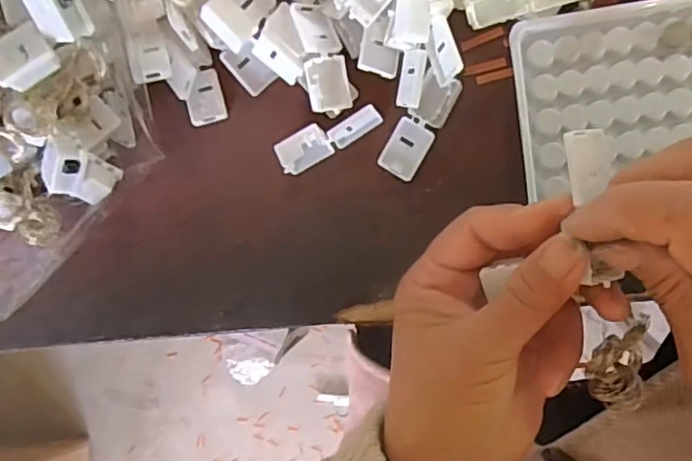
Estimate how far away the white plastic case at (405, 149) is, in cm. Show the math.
Edge pixels: (421, 123), (392, 174)
Real span ~ 3.0 cm
Apparent span = sqrt((421 - 392)**2 + (174 - 123)**2) = 59 px
Focal length ~ 620 px
Distance = focal length * real span / apparent span = 620 * 3.0 / 59 = 31.5 cm
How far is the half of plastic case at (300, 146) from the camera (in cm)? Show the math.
Edge pixels: (279, 163), (326, 136)
Real span ~ 2.8 cm
Apparent span = sqrt((326 - 279)**2 + (163 - 136)**2) = 54 px
Distance = focal length * real span / apparent span = 620 * 2.8 / 54 = 32.1 cm
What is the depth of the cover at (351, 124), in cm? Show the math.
Edge pixels: (331, 142), (378, 111)
Real span ~ 2.8 cm
Apparent span = sqrt((378 - 331)**2 + (142 - 111)**2) = 56 px
Distance = focal length * real span / apparent span = 620 * 2.8 / 56 = 31.0 cm
